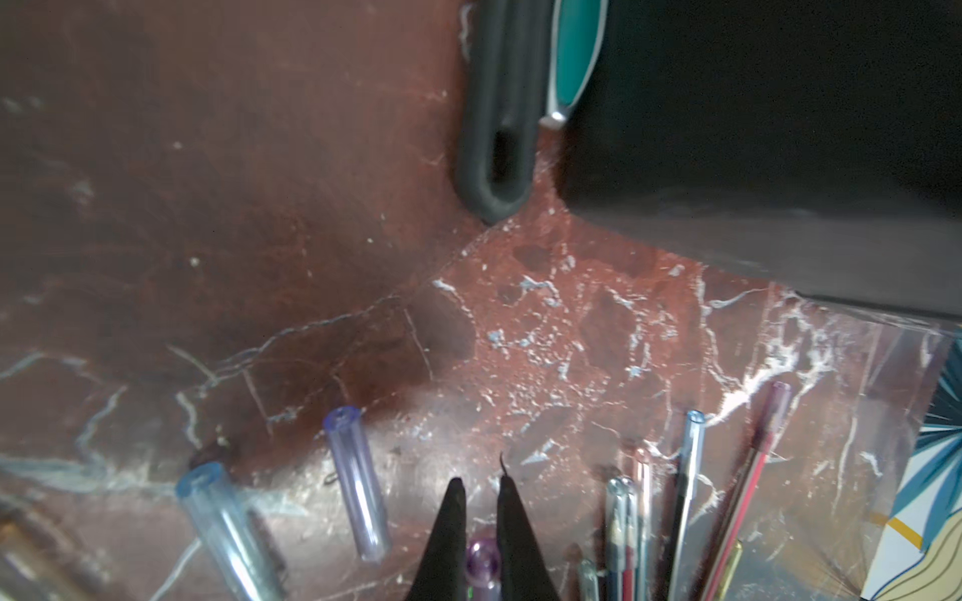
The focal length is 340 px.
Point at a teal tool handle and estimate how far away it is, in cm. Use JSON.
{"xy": [574, 52], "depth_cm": 10.2}
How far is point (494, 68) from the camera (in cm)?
9.1
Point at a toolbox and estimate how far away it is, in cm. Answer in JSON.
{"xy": [755, 156], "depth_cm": 6.5}
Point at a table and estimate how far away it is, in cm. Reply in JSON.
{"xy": [208, 234], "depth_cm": 8.0}
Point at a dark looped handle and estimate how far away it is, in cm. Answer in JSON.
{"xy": [495, 130], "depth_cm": 9.5}
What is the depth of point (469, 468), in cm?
12.7
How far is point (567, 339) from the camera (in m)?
0.139
